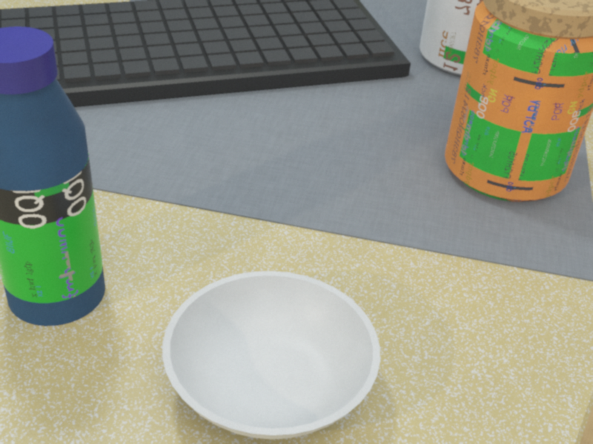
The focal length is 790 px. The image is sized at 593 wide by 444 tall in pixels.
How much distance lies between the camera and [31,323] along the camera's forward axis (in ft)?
1.191

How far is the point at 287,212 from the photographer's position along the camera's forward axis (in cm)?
43.7

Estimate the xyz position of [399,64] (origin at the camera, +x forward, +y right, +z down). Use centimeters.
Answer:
(55.6, 7.2, -11.1)

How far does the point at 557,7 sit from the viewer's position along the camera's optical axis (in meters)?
0.385

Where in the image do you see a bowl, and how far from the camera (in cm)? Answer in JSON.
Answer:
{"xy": [270, 354], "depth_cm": 35.3}

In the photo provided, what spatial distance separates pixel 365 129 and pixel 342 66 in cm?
6.2

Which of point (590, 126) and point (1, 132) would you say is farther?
point (590, 126)

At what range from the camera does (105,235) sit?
41.5 centimetres

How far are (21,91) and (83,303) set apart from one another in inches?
4.33

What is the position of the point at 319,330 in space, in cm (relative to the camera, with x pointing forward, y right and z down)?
(35.8, 1.1, 4.9)

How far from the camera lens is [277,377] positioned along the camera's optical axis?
1.123 feet

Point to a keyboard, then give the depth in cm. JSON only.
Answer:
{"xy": [209, 46], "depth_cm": 54.8}

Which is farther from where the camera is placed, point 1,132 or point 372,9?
point 372,9

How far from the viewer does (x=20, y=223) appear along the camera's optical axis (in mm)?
325

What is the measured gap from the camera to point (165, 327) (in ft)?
1.203

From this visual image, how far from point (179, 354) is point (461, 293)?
147 millimetres

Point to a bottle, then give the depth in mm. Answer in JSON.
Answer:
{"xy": [44, 189], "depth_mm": 317}

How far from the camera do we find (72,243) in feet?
1.117

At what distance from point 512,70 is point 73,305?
9.65 inches

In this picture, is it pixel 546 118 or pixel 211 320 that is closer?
pixel 211 320
